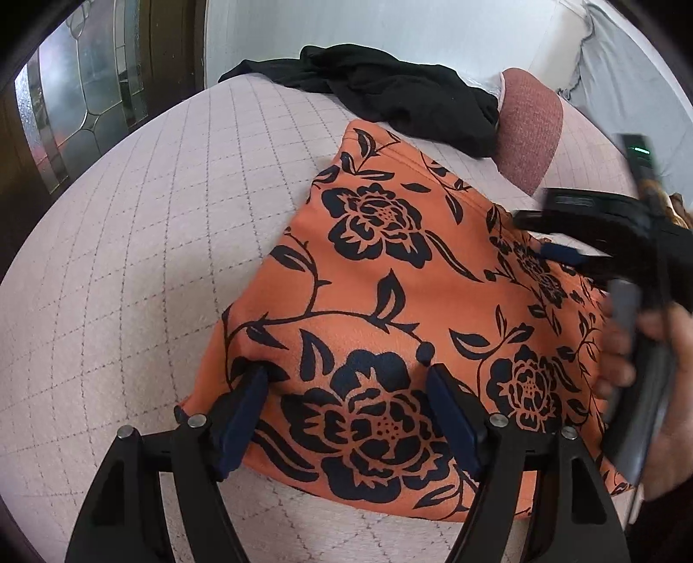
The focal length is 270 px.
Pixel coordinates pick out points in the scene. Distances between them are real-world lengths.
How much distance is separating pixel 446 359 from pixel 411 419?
0.03m

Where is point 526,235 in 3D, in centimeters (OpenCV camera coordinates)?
(17.2, -6.0, 21.0)

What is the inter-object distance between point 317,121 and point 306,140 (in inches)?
1.97

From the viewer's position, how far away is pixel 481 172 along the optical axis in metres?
0.32

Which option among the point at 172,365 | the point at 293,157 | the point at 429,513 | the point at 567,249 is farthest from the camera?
the point at 293,157

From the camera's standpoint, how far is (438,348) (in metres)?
0.12

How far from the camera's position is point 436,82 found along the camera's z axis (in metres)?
0.27

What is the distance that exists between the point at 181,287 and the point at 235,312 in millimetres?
73

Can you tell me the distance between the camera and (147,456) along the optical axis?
2.11 inches

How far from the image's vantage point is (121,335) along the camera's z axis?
0.400 ft

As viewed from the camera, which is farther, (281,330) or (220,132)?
(220,132)

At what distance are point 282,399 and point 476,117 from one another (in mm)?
402

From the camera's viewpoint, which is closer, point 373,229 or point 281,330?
point 281,330

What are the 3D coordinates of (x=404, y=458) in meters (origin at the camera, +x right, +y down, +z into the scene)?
(0.024, 0.067, 0.097)

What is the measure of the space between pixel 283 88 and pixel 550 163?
0.46 metres

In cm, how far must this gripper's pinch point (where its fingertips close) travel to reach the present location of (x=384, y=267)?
5.5

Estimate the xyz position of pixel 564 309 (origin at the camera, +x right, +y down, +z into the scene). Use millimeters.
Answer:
(190, 9, 177)

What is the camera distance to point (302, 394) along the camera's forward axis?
0.10m

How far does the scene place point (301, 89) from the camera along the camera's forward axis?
0.31 metres

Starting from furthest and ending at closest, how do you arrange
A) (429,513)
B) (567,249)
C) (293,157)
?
(293,157) → (567,249) → (429,513)

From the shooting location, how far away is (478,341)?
5.17 inches

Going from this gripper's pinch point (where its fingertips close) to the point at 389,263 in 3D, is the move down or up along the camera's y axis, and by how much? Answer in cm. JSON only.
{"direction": "up", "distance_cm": 5.3}

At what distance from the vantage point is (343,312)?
0.12 meters

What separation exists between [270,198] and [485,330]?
0.602 ft

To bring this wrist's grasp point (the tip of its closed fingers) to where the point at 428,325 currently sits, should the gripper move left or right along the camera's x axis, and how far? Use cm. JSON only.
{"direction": "right", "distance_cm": 4.0}

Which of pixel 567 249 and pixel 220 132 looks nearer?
pixel 567 249

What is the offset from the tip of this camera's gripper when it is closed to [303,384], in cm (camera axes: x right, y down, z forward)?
(-1.7, -0.1, -2.9)
